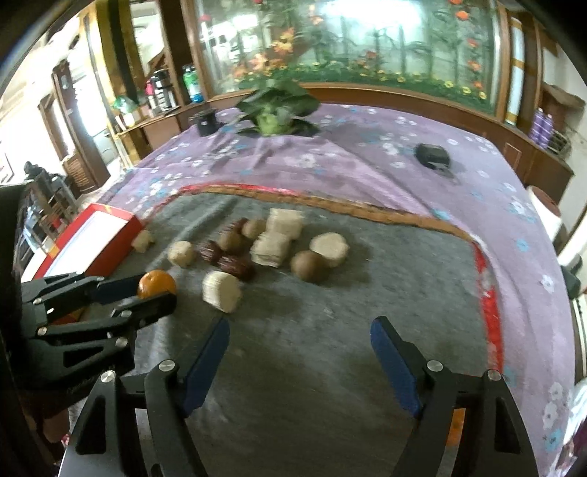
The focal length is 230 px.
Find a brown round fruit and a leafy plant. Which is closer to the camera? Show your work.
Brown round fruit: pixel (308, 265), depth ≈ 16.4 cm
Leafy plant: pixel (276, 106), depth ≈ 32.7 cm
Comparison: 16.4 < 32.7
Closer to the camera: brown round fruit
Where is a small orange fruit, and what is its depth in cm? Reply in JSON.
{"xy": [156, 282], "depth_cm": 14.9}
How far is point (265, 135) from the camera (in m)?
0.38
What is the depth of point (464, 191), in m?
0.24
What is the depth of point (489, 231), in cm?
18.9
